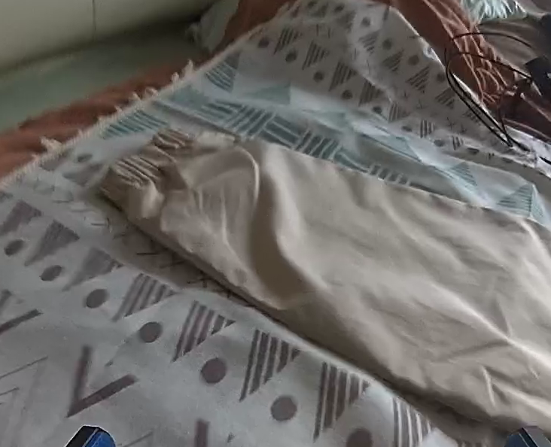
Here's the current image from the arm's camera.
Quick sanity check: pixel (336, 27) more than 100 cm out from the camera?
nope
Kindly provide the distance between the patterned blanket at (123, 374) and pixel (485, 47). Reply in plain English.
The distance from the patterned blanket at (123, 374) to pixel (485, 47) is 74.9 cm.
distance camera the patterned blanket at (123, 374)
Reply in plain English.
The estimated depth of the patterned blanket at (123, 374) from the camera is 23.4 cm.
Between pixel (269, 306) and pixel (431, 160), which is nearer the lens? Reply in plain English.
Comparing how far pixel (431, 160) and pixel (269, 306) are from the camera, the nearer is pixel (269, 306).
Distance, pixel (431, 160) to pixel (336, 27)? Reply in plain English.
Measured in 3D, the distance from pixel (431, 160) to pixel (336, 27) is 24.0 cm.
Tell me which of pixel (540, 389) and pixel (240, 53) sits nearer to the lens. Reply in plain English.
Comparing how far pixel (540, 389) and pixel (240, 53) are from the camera, the nearer is pixel (540, 389).
